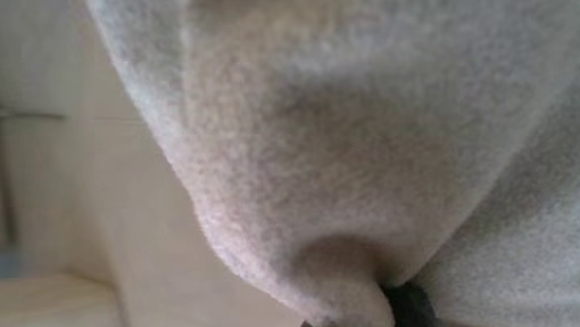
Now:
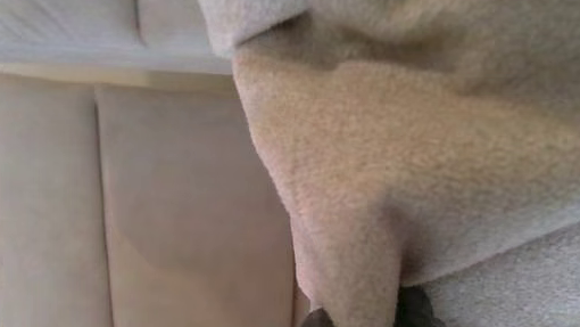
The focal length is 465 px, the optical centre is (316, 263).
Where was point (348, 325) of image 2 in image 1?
moved
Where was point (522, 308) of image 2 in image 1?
moved
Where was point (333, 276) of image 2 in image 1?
moved
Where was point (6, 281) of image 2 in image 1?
out of view
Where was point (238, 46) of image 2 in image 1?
moved
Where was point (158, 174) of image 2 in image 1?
out of view
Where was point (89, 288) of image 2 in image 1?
out of view
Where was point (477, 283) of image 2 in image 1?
moved
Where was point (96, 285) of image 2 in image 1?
out of view
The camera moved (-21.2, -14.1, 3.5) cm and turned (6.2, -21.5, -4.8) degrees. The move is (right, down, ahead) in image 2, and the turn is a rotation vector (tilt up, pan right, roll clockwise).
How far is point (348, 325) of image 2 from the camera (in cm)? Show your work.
Same point in image 1: it moved, so can't triangulate
Estimated depth ≈ 6.7 cm
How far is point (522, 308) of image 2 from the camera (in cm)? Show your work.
Same point in image 1: it moved, so can't triangulate
Estimated depth ≈ 9.7 cm
